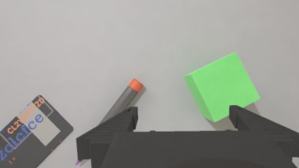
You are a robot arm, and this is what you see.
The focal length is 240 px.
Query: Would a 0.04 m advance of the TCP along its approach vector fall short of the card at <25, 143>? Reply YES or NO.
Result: YES.
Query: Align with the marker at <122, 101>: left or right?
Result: Measured against the claw, the marker at <122, 101> lies left.
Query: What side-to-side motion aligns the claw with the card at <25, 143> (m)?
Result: Measured sideways from the fingers, the position of the card at <25, 143> is 0.158 m left.
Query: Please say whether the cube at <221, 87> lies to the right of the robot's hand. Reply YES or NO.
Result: YES.
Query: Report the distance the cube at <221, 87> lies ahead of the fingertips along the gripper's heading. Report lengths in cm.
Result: For the fingertips to be even with the cube at <221, 87>, the arm must advance 6.9 cm.
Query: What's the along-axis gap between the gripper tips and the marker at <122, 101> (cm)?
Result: Looking down the gripper's axis, the fingertips are behind the marker at <122, 101> by 9.1 cm.
